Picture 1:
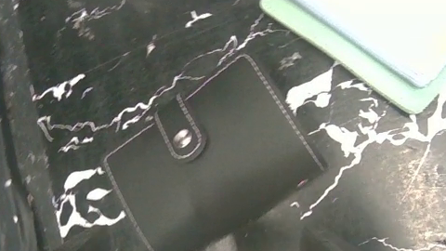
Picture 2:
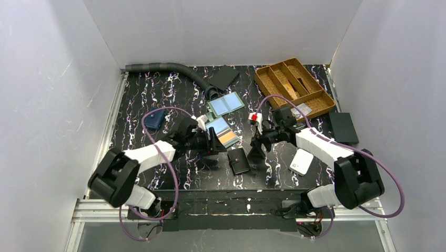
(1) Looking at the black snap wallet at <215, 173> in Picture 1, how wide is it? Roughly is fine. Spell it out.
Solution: One hundred one millimetres
